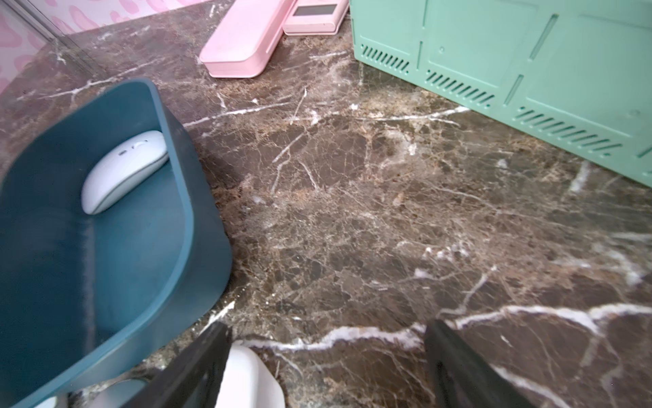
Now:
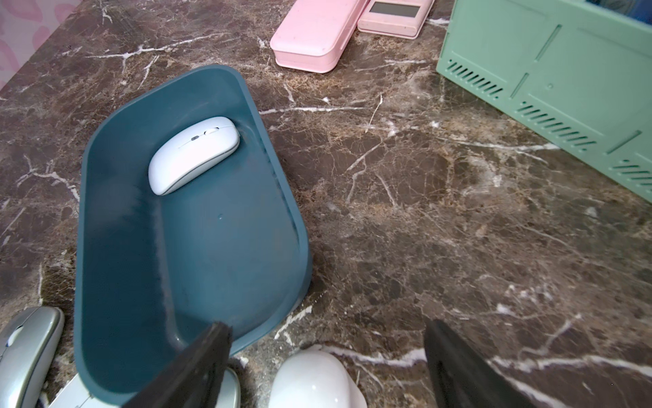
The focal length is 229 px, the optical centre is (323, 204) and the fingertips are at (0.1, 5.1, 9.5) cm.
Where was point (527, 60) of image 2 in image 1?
[417, 28]
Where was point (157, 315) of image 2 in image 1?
[77, 335]
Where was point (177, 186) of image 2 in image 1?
[109, 203]
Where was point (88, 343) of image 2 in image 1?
out of view
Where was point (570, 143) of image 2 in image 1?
[476, 102]
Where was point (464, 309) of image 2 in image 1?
[382, 280]
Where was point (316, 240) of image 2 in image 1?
[241, 234]
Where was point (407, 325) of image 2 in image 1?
[327, 305]
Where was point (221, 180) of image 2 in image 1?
[153, 191]
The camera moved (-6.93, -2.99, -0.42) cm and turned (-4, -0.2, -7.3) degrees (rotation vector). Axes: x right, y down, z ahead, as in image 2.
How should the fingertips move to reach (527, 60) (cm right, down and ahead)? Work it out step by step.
Match in image 1: (417, 28)
Lens distortion: small
Without the rotation = (417, 28) rotated by (4, 0.2, 7.3) degrees = (447, 15)
Shift in x = 447 - 527 = -80 px
Pixels from centre = 447 - 323 = 124 px
Depth = (focal length * move right - pixels from centre * move ahead) / shift = (229 * (-6.93) - 124 * (-0.42)) / (-80) = (-1586.97 - (-52.08)) / (-80) = -1534.89 / (-80) = 19.2 cm
Right of the camera ≈ 17.2 cm
Down from the camera ≈ -11.4 cm
From the fingertips = (right, down, depth) - fingertips = (17.2, -11.4, 19.2) - (0.1, 5.1, 9.5) = (17.1, -16.5, 9.7) cm
Is that point where the fingertips would close? no
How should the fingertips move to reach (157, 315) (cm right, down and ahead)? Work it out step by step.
Match in image 1: (77, 335)
Lens distortion: small
Without the rotation = (77, 335) rotated by (4, 0.2, 7.3) degrees = (73, 284)
Shift in x = 73 - 157 = -84 px
Pixels from centre = 73 - 323 = -250 px
Depth = (focal length * move right - pixels from centre * move ahead) / shift = (229 * (-6.93) - (-250) * (-0.42)) / (-84) = (-1586.97 - 105) / (-84) = -1691.97 / (-84) = 20.1 cm
Right of the camera ≈ -14.6 cm
Down from the camera ≈ 9.1 cm
From the fingertips = (right, down, depth) - fingertips = (-14.6, 9.1, 20.1) - (0.1, 5.1, 9.5) = (-14.7, 4.0, 10.6) cm
Is that point where the fingertips would close? no
